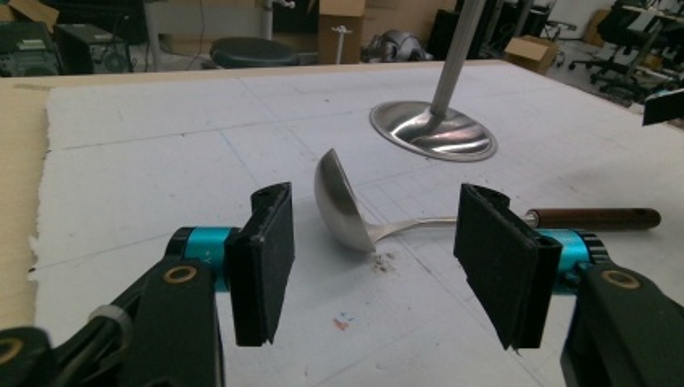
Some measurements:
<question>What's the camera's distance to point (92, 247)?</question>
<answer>It's about 203 millimetres away.</answer>
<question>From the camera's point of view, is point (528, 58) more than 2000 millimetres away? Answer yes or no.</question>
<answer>yes</answer>
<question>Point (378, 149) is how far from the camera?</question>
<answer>That's 353 millimetres.</answer>
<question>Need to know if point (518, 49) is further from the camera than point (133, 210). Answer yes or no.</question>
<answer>yes</answer>
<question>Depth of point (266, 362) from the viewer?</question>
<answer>That's 165 millimetres.</answer>
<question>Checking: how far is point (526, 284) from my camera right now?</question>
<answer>That's 70 millimetres.</answer>
